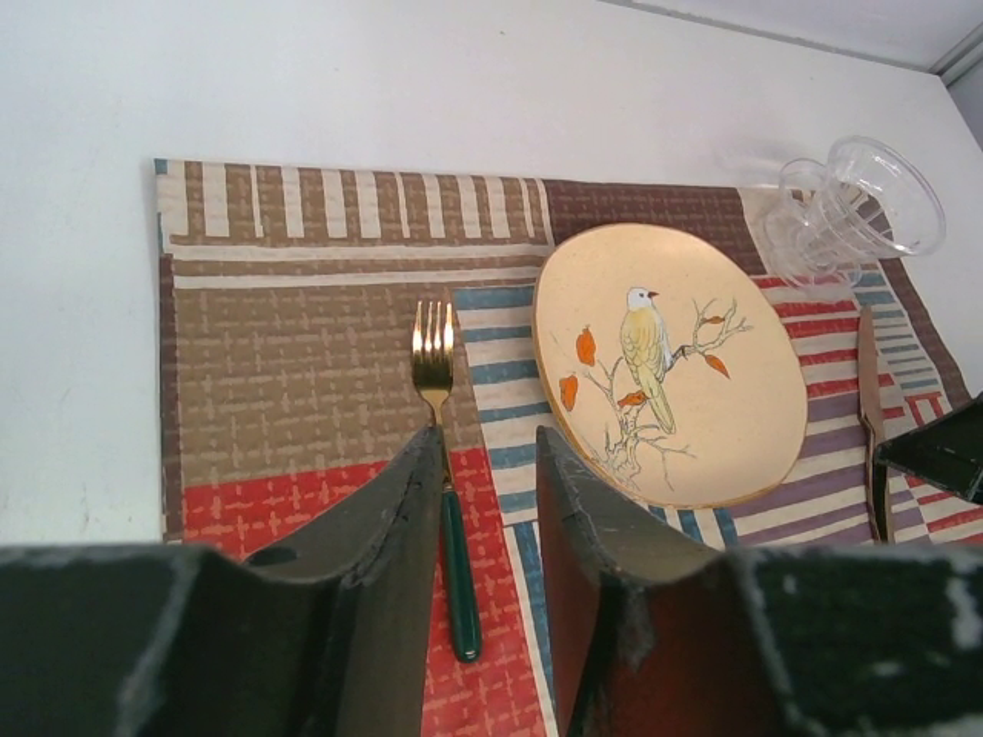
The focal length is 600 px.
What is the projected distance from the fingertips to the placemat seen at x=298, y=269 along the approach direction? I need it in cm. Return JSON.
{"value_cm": 18.7}
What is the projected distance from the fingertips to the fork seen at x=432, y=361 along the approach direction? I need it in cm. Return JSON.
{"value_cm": 14.5}
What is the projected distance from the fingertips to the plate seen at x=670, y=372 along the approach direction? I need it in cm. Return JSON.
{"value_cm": 17.0}
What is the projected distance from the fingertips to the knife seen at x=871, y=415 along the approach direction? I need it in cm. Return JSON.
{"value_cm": 17.7}
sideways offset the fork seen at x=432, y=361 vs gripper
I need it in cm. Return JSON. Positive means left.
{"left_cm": 3.4}
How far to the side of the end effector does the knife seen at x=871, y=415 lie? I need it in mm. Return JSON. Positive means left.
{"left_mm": -287}
